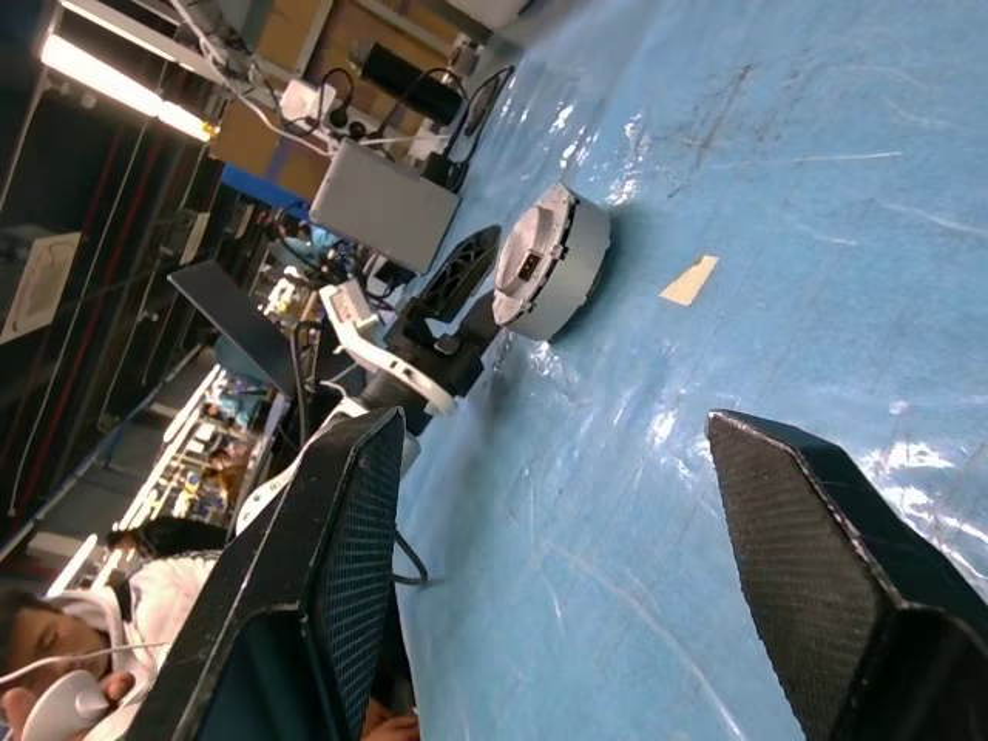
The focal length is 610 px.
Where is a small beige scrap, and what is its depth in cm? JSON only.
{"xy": [681, 292], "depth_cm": 27.0}
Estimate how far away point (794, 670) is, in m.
0.075
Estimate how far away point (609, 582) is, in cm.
22.9
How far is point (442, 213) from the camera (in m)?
0.827
